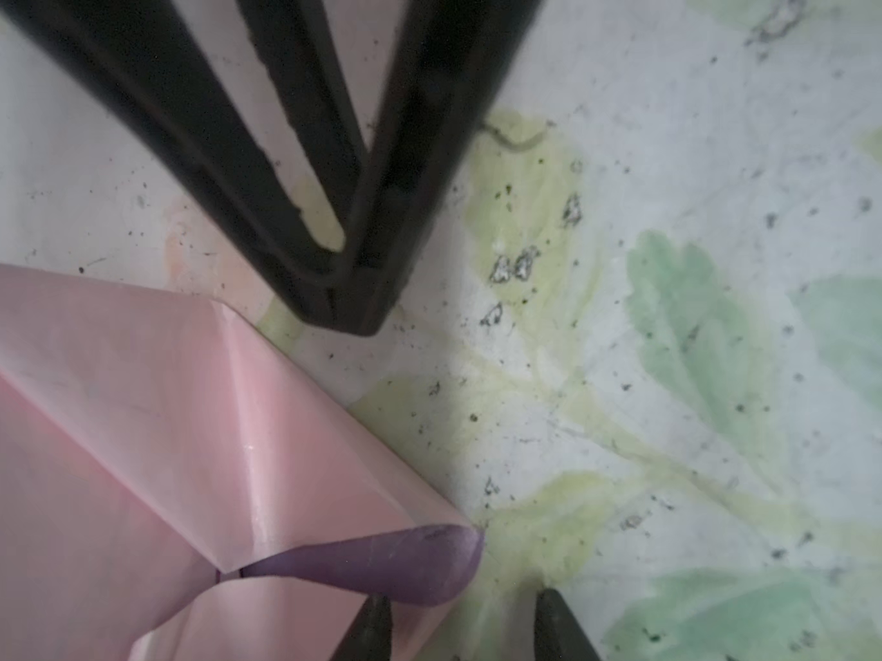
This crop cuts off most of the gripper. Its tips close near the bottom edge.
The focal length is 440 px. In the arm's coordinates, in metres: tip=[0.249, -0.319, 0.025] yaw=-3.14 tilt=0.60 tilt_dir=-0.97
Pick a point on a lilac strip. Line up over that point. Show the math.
Lilac strip: pixel (418, 564)
Going straight down, the gripper lands at: (480, 596)
Error right in the picture: about -0.013 m
Error up in the picture: about 0.008 m
Picture right, in the arm's axes = (cos(yaw), sin(yaw)) = (cos(-3.14), sin(-3.14)) = (-1.000, -0.002)
Picture up, in the arm's axes = (-sin(yaw), cos(yaw)) = (0.002, -1.000)
Move = error right * picture right + error up * picture up = -0.013 * (-1.000, -0.002) + 0.008 * (0.002, -1.000) = (0.013, -0.008) m
Target = tip + move = (0.249, -0.319) + (0.013, -0.008) = (0.262, -0.327) m
Distance to move = sqrt(0.013^2 + (-0.008)^2) = 0.015 m
Already lined up (within 0.02 m)? 0.015 < 0.02, so yes
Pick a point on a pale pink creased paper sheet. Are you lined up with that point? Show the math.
Pale pink creased paper sheet: pixel (100, 448)
Going straight down, the gripper lands at: (480, 596)
Error right in the picture: about -0.069 m
Error up in the picture: about 0.036 m
Picture right, in the arm's axes = (cos(yaw), sin(yaw)) = (cos(-3.14), sin(-3.14)) = (-1.000, -0.002)
Picture up, in the arm's axes = (-sin(yaw), cos(yaw)) = (0.002, -1.000)
Move = error right * picture right + error up * picture up = -0.069 * (-1.000, -0.002) + 0.036 * (0.002, -1.000) = (0.069, -0.036) m
Target = tip + move = (0.249, -0.319) + (0.069, -0.036) = (0.318, -0.355) m
Distance to move = sqrt(0.069^2 + (-0.036)^2) = 0.078 m
Lined up (within 0.02 m)? 0.078 >= 0.02, so no
